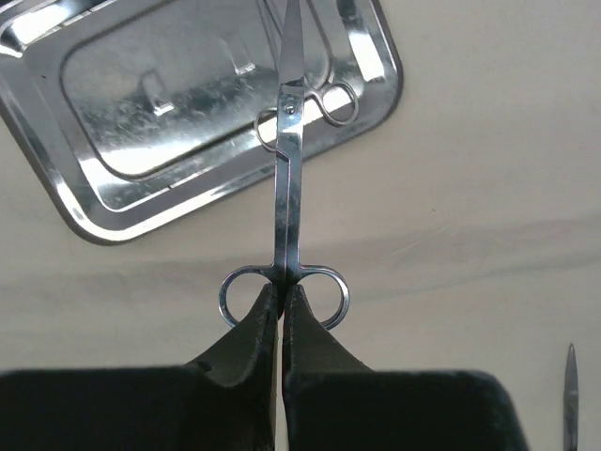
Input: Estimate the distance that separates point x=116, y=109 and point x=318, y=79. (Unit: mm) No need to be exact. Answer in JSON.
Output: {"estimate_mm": 136}
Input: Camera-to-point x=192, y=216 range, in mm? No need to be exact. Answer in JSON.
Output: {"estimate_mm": 256}
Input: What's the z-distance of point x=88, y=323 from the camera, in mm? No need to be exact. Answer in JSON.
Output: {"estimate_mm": 266}
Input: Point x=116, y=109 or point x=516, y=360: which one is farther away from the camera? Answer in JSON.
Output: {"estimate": "point x=516, y=360"}
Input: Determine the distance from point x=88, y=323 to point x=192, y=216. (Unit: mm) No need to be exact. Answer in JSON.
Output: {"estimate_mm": 112}
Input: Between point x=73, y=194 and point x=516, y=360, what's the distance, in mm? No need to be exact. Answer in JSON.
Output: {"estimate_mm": 353}
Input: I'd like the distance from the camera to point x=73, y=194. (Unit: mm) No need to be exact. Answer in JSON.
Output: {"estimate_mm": 249}
